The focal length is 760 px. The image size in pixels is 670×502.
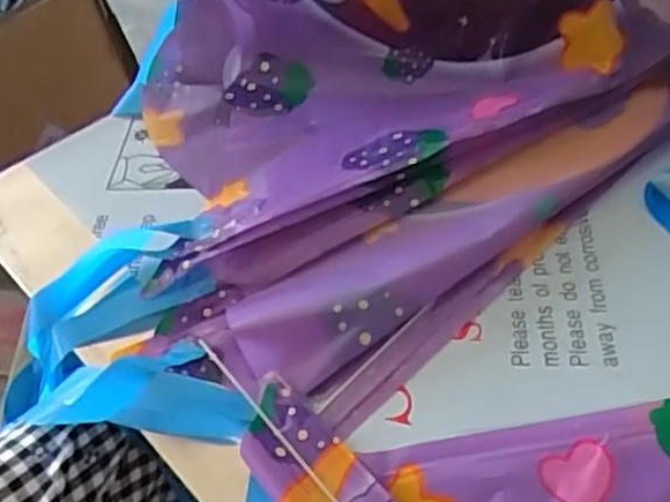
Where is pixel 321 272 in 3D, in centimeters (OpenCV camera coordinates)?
(-0.9, 1.5, 51.8)

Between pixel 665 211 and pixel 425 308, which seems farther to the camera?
pixel 665 211

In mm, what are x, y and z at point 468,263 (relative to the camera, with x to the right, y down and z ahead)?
(91, 9, 513)

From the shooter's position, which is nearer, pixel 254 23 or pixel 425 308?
pixel 425 308

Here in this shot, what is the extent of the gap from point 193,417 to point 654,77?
1.445ft

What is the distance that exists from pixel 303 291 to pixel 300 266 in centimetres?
2.6

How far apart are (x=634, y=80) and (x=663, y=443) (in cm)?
31.0

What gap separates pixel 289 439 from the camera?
0.45 metres

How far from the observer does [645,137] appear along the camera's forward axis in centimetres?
58.3

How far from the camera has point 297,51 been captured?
68.6 centimetres

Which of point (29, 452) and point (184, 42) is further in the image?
point (184, 42)

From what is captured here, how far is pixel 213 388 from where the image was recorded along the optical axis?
0.47 m

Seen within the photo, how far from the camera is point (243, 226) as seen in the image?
548mm

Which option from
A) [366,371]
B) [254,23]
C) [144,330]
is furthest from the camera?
[254,23]

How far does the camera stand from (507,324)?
1.622 ft

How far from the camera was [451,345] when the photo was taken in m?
0.49

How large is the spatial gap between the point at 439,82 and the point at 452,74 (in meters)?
0.02

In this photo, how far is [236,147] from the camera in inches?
25.09

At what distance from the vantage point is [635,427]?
42.8 centimetres

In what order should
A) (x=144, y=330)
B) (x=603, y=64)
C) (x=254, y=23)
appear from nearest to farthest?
1. (x=144, y=330)
2. (x=603, y=64)
3. (x=254, y=23)

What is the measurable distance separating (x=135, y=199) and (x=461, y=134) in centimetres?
26.1

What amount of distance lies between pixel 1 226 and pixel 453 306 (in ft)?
1.18

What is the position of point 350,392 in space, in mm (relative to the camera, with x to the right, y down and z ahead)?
(10, 88, 469)
